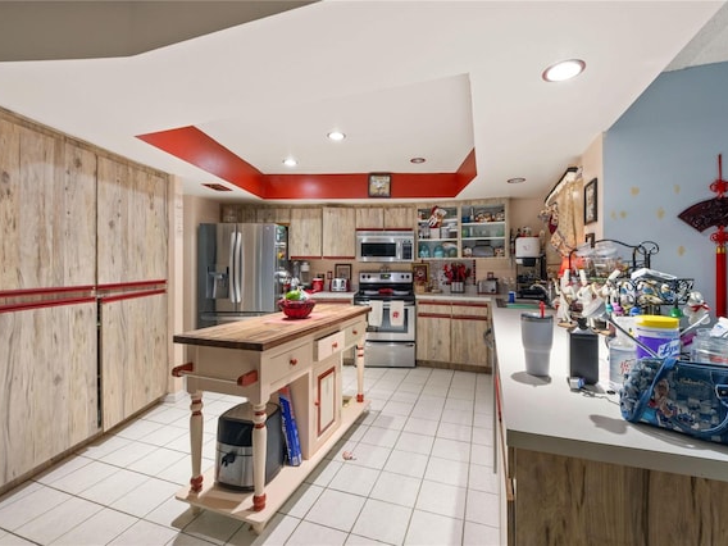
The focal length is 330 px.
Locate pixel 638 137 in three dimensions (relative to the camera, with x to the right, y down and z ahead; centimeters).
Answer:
(164, -81, 190)

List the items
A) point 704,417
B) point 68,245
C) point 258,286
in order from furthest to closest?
point 258,286 → point 68,245 → point 704,417

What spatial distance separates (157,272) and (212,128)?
1359mm

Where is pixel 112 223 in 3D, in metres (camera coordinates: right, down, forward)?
(-1.91, -0.37, 2.52)

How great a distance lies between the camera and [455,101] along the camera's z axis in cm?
224

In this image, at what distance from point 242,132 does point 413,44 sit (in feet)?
6.85

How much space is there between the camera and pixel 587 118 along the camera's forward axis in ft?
6.05

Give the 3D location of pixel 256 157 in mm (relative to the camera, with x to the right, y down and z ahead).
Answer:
(-1151, -1253, 3548)

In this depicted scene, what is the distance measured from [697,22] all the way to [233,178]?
351 cm

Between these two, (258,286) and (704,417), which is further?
(258,286)

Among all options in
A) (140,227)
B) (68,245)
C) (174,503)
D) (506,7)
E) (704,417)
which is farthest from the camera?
(140,227)

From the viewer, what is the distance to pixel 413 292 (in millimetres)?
4537

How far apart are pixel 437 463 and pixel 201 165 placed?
3045 millimetres

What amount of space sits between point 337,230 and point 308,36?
3.34 meters

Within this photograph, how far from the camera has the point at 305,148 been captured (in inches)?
127

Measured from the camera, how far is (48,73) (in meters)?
1.49

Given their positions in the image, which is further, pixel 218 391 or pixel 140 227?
pixel 140 227

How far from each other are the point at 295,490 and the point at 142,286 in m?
2.11

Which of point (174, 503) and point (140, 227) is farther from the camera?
point (140, 227)

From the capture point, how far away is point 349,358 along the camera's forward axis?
14.5 feet

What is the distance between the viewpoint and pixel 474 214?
432cm

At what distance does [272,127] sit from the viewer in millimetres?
2747

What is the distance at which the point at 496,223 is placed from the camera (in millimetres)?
4171
